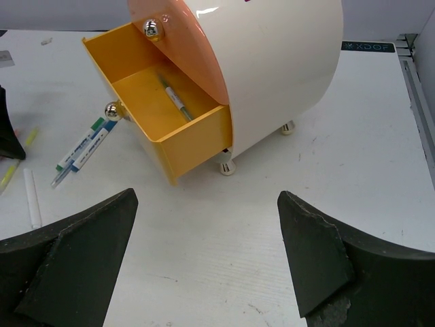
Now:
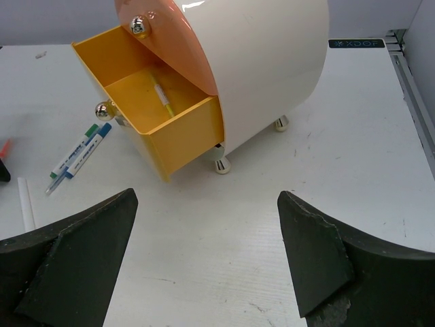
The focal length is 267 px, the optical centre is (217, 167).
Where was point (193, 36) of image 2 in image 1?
[208, 46]
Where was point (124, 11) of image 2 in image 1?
[136, 10]
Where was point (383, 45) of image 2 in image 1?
[393, 50]
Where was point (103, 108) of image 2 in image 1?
[113, 108]
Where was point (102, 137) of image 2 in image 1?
[108, 131]
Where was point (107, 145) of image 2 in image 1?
[112, 139]
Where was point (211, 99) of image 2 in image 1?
[222, 107]
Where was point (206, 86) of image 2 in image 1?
[218, 95]
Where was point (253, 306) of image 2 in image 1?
[252, 307]
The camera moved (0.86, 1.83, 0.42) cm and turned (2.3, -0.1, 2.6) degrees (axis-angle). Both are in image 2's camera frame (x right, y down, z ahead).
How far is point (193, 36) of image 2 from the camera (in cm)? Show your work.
Same point in image 1: (208, 46)
Lens distortion: small
Without the rotation = (208, 46) rotated by (-2.3, 0.1, -2.6) degrees = (203, 59)
Parallax in y = 59 − 36 = 23 px
Pixels from centre = 59 − 167 = -108 px
Depth = (focal length × move down − pixels from centre × move ahead) ÷ parallax = (267 × 1.83 − (-108) × 0.42) ÷ 23 = (488.61 − (-45.36)) ÷ 23 = 533.97 ÷ 23 = 23.2 cm
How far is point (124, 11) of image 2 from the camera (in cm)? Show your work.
Same point in image 1: (136, 10)
Lens distortion: small
Without the rotation = (136, 10) rotated by (-2.3, 0.1, -2.6) degrees = (132, 28)
Parallax in y = 28 − 11 = 17 px
Pixels from centre = 28 − 167 = -139 px
Depth = (focal length × move down − pixels from centre × move ahead) ÷ parallax = (267 × 1.83 − (-139) × 0.42) ÷ 17 = (488.61 − (-58.38)) ÷ 17 = 546.99 ÷ 17 = 32.2 cm
